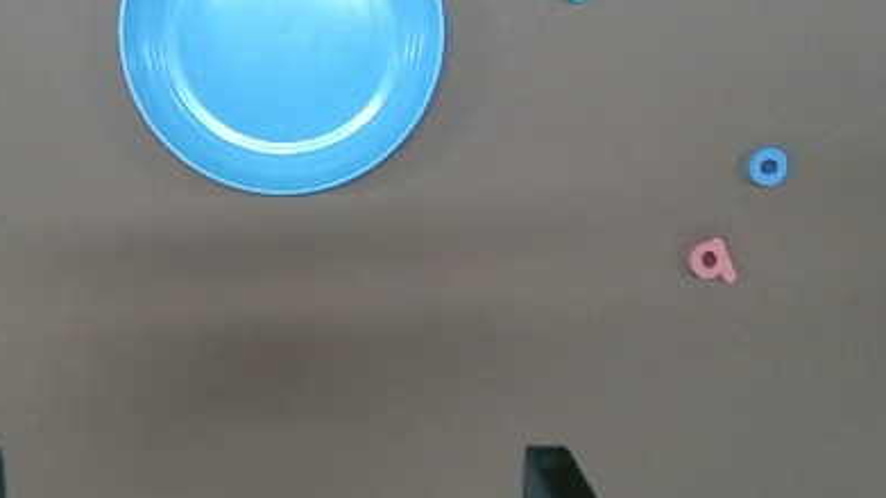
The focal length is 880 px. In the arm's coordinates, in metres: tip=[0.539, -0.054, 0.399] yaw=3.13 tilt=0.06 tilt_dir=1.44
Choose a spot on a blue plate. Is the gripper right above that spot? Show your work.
Blue plate: pixel (284, 30)
Spot straight below the gripper: (310, 143)
Offset right in the picture ≈ -0.015 m
Offset up in the picture ≈ 0.071 m
Picture right, in the arm's axes = (cos(yaw), sin(yaw)) = (cos(3.13), sin(3.13)) = (-1.000, 0.012)
Picture up, in the arm's axes = (-sin(yaw), cos(yaw)) = (-0.012, -1.000)
Move = offset right × picture right + offset up × picture up = -0.015 × (-1.000, 0.012) + 0.071 × (-0.012, -1.000) = (0.014, -0.071) m
Target = tip + move = (0.539, -0.054) + (0.014, -0.071) = (0.553, -0.125) m
Distance to move = √(0.014² + (-0.071)²) = 0.072 m
Lined up (within 0.02 m)? 0.072 ≥ 0.02, so no
